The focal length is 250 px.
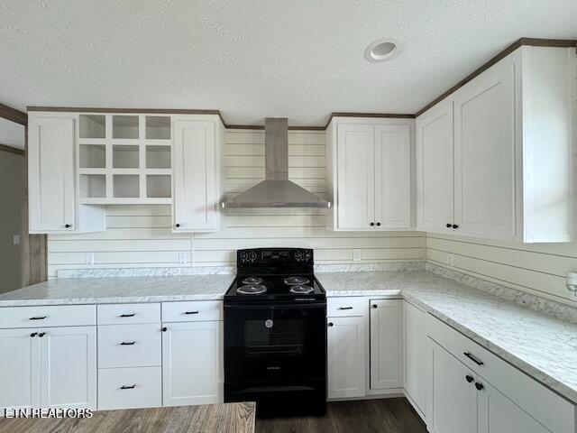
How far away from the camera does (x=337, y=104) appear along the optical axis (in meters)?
2.08

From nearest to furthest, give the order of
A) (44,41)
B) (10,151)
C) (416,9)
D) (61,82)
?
(416,9) → (44,41) → (61,82) → (10,151)

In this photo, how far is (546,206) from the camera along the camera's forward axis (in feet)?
4.29

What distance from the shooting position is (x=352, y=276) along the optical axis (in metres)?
2.42

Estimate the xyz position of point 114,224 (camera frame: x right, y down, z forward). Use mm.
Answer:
(-1734, 76, 2449)

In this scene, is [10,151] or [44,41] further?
[10,151]

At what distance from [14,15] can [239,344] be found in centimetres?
223

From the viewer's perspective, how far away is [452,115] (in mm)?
1816

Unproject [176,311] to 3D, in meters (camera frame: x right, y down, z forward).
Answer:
(-0.85, 0.72, 1.87)

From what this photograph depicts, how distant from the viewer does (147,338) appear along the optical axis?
1.85 m

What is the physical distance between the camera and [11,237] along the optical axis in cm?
226

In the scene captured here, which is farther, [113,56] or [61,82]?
[61,82]

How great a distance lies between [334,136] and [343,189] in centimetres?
50

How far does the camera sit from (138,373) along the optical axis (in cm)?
185

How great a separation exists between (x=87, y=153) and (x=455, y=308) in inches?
125

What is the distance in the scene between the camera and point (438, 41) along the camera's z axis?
4.38ft

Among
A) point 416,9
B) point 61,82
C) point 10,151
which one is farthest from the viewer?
point 10,151

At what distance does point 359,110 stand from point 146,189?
80.5 inches

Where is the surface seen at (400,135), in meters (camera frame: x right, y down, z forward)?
(1.05, -0.76, 2.31)

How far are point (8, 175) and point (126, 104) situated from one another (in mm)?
1338

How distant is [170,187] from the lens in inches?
93.2

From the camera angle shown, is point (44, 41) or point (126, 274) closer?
point (44, 41)

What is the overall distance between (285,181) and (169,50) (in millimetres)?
1333
